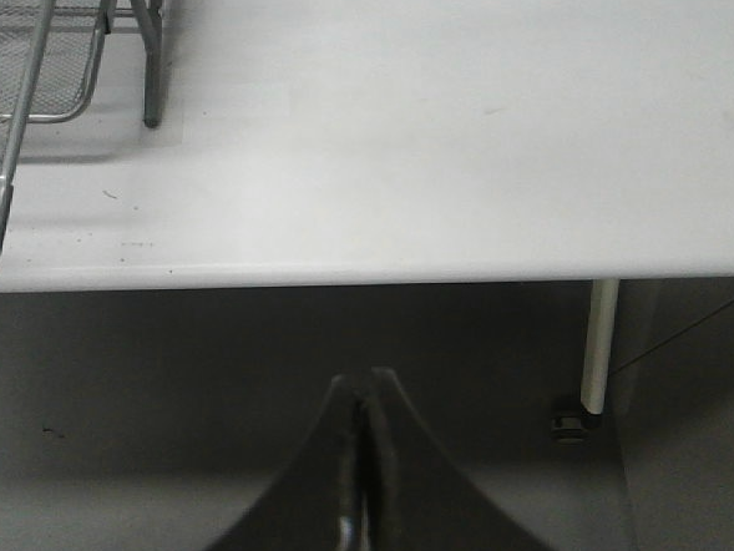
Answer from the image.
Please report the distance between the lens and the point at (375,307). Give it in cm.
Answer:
99.2 centimetres
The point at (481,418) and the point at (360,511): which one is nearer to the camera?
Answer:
the point at (360,511)
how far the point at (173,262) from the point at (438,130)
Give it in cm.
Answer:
20.2 centimetres
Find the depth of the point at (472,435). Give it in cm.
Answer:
108.2 centimetres
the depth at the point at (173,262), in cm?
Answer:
39.1 centimetres
